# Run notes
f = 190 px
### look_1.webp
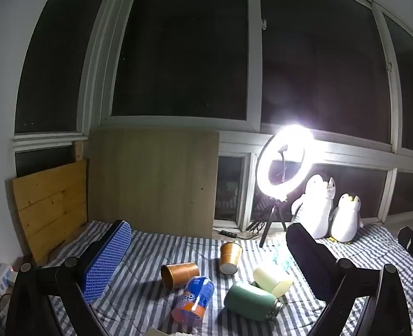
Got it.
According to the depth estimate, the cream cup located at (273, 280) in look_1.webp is 38.7 centimeters from the camera.
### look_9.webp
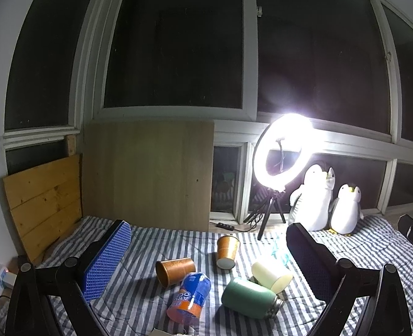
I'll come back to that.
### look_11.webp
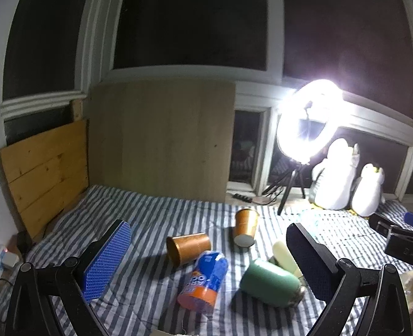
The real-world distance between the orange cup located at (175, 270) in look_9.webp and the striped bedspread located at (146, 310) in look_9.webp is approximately 12.3 centimeters.
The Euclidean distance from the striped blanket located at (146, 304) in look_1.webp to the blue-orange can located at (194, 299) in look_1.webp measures 13.0 centimeters.
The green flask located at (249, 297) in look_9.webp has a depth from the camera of 31.5 centimeters.
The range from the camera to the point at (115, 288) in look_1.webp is 37.9 centimeters.
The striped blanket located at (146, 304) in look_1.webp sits 35.2 centimeters from the camera.
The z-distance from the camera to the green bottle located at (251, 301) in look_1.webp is 32.4 centimeters.
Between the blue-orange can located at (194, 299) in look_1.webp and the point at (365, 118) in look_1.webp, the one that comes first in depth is the blue-orange can located at (194, 299) in look_1.webp.
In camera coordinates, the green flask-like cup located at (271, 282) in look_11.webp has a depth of 28.4 centimeters.
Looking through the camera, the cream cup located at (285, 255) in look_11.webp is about 36.2 centimeters away.
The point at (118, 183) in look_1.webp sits 71.8 centimeters from the camera.
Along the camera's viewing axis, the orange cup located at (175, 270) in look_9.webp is 39.8 centimeters out.
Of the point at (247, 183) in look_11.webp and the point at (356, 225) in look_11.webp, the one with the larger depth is the point at (247, 183) in look_11.webp.
